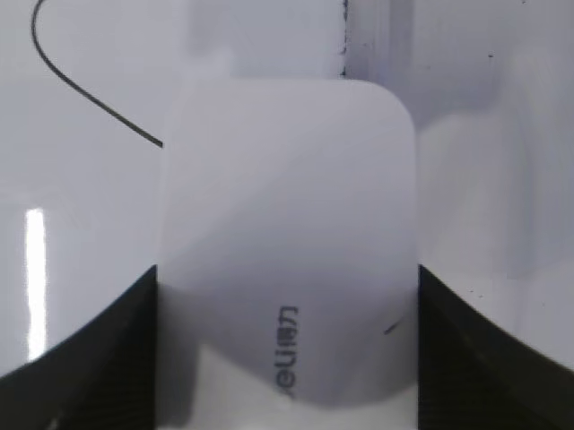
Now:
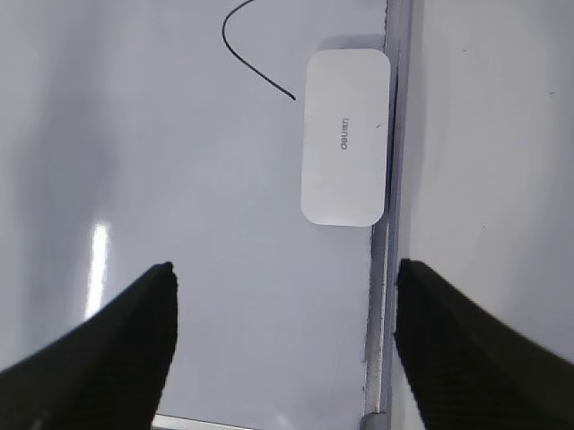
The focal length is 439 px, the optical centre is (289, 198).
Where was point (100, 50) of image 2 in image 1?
out of view
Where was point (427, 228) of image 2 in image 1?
hidden
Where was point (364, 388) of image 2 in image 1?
out of view
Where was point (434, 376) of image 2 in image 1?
on the gripper
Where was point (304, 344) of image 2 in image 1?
out of view
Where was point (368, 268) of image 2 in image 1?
out of view
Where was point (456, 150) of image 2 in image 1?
[476, 246]
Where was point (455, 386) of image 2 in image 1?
on the gripper
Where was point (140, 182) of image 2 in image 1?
out of view
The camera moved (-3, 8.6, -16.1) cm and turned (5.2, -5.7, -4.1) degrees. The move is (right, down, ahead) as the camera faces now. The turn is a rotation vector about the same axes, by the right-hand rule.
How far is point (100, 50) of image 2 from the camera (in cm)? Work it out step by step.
Match in image 1: out of view, so can't triangulate
Depth by eye ≈ 40.4 cm
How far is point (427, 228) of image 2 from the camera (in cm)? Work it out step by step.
Match in image 1: hidden, so can't triangulate
Depth by eye ≈ 35.9 cm
